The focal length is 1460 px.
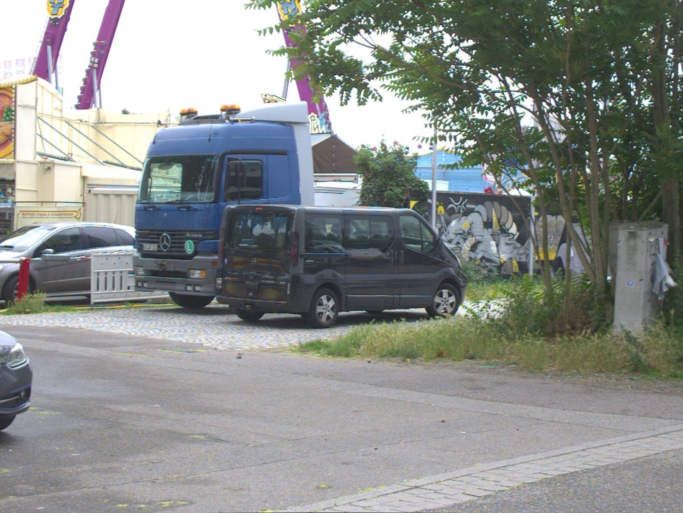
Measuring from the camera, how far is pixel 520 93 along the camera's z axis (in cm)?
1829

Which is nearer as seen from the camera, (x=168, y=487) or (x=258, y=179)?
(x=168, y=487)

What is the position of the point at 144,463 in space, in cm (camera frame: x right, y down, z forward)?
(-137, 143, 1015)

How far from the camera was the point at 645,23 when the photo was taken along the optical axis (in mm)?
15367

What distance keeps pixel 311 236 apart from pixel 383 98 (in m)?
5.84

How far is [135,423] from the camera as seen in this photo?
39.7 ft

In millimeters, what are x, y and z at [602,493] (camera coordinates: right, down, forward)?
(1623, 1461, 9126)

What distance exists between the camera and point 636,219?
18.9 m

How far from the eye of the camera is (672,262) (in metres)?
16.5

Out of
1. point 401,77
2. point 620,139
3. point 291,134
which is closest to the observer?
point 620,139

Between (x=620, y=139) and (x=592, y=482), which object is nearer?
(x=592, y=482)

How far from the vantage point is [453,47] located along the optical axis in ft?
55.4

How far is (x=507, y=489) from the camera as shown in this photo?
362 inches

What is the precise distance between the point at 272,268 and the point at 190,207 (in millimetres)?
3131

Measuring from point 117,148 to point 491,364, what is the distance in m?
28.0

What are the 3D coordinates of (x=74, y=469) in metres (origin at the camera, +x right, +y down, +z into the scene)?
(-1.83, 1.44, 9.98)

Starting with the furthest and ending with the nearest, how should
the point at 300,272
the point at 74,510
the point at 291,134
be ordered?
the point at 291,134
the point at 300,272
the point at 74,510

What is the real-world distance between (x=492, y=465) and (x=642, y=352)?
20.2 feet

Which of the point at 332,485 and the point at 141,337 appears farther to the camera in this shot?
the point at 141,337

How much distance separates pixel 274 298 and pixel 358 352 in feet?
17.8

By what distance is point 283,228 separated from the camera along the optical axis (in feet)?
80.6

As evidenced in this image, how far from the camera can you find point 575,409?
13.2 m

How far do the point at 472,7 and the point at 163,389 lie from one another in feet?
17.9
